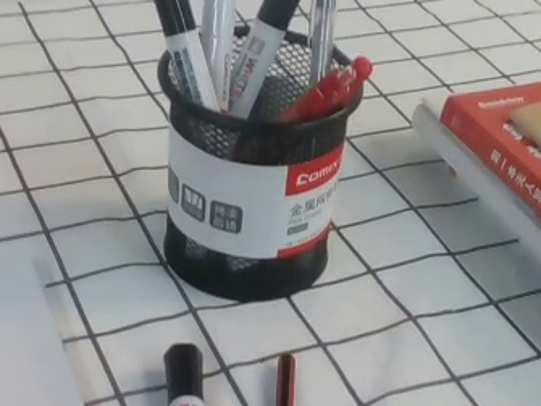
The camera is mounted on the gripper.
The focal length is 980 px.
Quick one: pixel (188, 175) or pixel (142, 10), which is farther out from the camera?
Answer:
pixel (142, 10)
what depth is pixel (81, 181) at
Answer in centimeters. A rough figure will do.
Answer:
53
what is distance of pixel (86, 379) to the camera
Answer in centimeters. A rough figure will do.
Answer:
41
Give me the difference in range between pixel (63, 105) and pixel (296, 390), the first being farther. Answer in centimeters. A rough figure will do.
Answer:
18
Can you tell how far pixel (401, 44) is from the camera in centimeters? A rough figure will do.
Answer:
70
